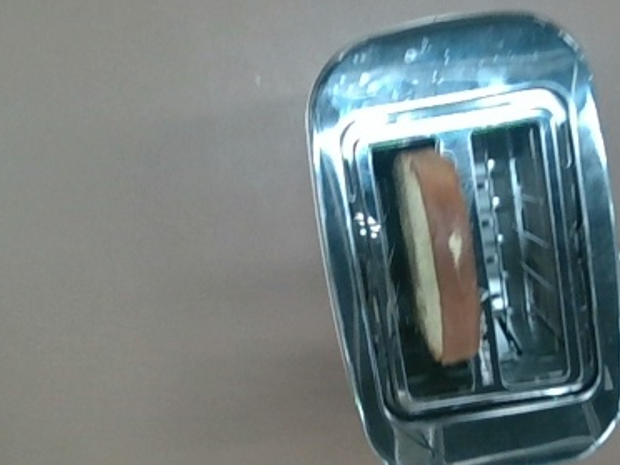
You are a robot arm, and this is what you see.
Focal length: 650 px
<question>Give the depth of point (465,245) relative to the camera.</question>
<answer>0.281 m</answer>
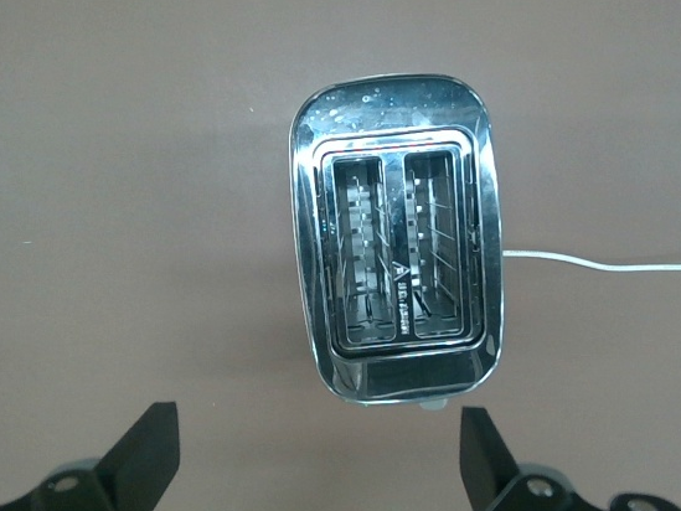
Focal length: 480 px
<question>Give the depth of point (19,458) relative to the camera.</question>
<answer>0.581 m</answer>
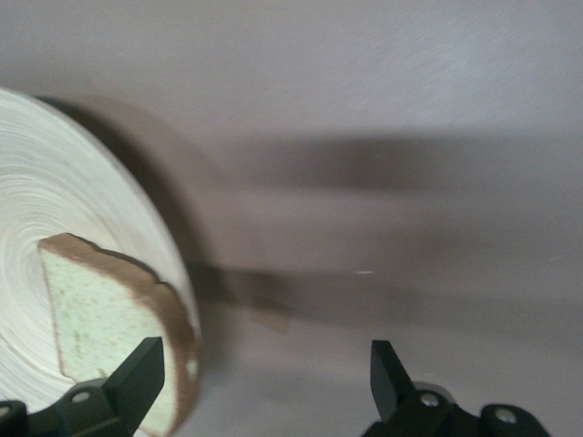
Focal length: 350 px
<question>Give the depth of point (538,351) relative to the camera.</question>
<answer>0.192 m</answer>
